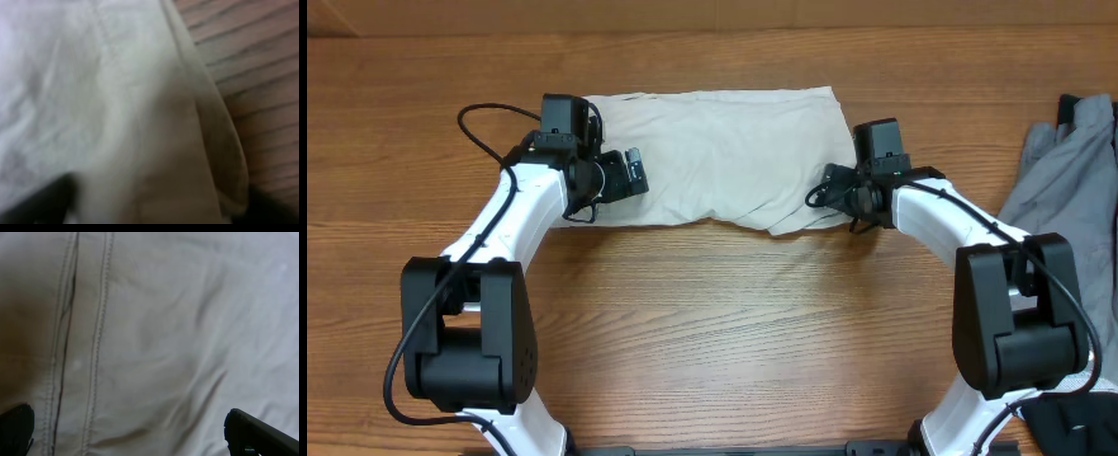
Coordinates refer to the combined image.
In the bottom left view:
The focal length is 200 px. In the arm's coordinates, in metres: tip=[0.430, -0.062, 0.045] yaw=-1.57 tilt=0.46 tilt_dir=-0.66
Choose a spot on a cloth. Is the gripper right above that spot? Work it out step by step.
Cloth: at (136, 325)
Going straight down, the gripper lands at: (107, 383)
Offset right in the image ~ 0.021 m
Offset up in the image ~ 0.043 m
Image right, in the arm's axes = (cos(yaw), sin(yaw)) = (cos(-1.57), sin(-1.57)) = (0.001, -1.000)
Image up, in the arm's axes = (-sin(yaw), cos(yaw)) = (1.000, 0.001)
Move = offset right * image right + offset up * image up = 0.021 * (0.001, -1.000) + 0.043 * (1.000, 0.001) = (0.043, -0.021) m
Goal = tip + move = (0.430, -0.062) + (0.043, -0.021) = (0.473, -0.083) m
Distance to move = sqrt(0.043**2 + (-0.021)**2) = 0.048 m
Lined up (within 0.02 m)? 0.048 >= 0.02, so no
